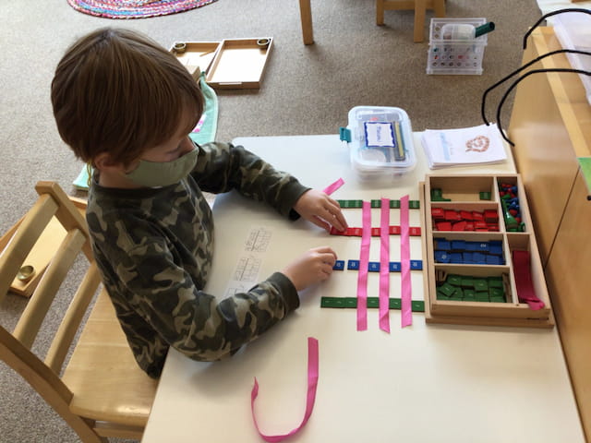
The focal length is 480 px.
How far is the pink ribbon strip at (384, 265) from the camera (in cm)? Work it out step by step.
Edge pixels: (383, 198), (384, 332)
Physical size ≈ 23.4 cm
Size in pixels = √((384 - 383)² + (332 - 198)²) = 134 px
Depth = focal length × physical size / size in pixels = 480 × 23.4 / 134 = 83.8 cm
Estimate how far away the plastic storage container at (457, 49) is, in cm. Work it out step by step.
Edge pixels: (428, 44), (487, 44)
Physical size ≈ 27.3 cm
Size in pixels = 487 - 428 = 59 px
Depth = focal length × physical size / size in pixels = 480 × 27.3 / 59 = 222.1 cm
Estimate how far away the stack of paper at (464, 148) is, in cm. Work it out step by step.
Edge pixels: (424, 150), (504, 142)
Physical size ≈ 17.0 cm
Size in pixels = √((504 - 424)² + (150 - 142)²) = 80 px
Depth = focal length × physical size / size in pixels = 480 × 17.0 / 80 = 102.0 cm
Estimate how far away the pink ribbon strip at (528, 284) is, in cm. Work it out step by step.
Edge pixels: (516, 250), (534, 310)
Physical size ≈ 10.0 cm
Size in pixels = √((534 - 516)² + (310 - 250)²) = 63 px
Depth = focal length × physical size / size in pixels = 480 × 10.0 / 63 = 76.2 cm
